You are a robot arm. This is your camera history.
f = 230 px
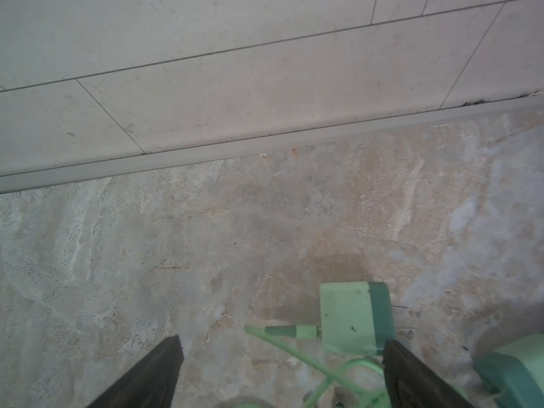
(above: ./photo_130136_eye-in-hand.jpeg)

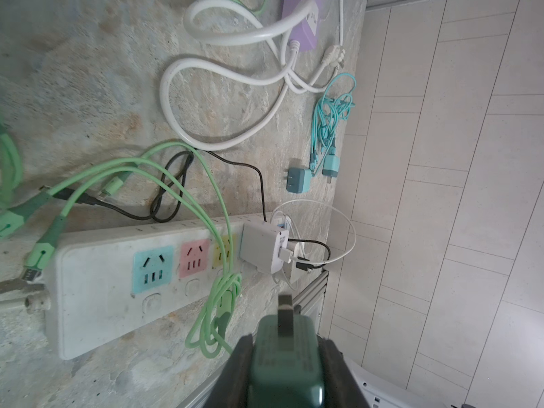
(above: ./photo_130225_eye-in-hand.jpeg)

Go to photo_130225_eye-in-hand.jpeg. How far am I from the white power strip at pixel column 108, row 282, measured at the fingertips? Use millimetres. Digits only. 146
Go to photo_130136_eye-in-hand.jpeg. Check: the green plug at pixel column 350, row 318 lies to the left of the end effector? no
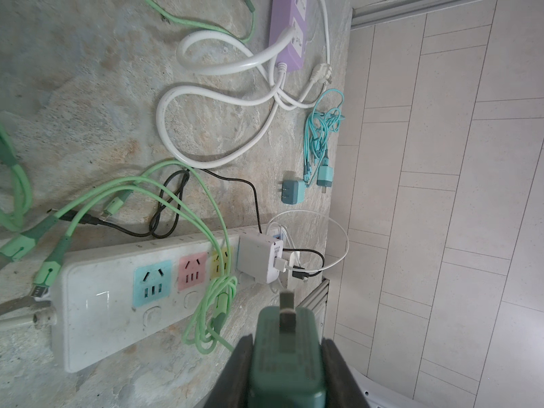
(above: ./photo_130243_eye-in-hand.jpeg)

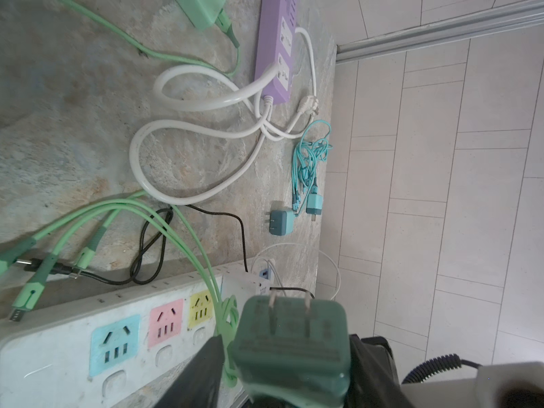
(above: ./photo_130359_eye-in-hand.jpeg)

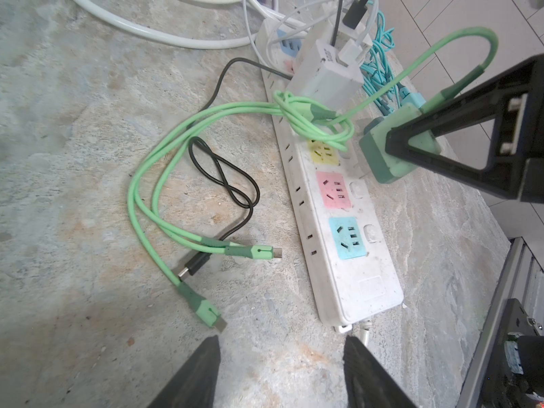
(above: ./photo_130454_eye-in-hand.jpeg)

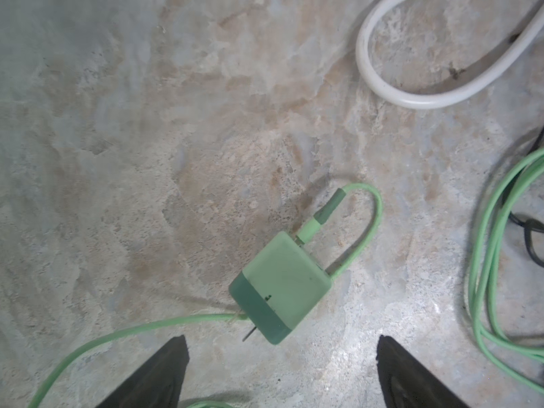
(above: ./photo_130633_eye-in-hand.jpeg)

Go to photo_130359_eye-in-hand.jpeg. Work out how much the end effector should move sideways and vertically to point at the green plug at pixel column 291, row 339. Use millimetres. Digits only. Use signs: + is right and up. (4, 16)
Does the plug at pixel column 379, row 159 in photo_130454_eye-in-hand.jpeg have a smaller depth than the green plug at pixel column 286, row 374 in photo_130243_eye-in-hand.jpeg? no
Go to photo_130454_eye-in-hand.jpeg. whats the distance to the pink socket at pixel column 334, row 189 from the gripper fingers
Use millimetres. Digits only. 147
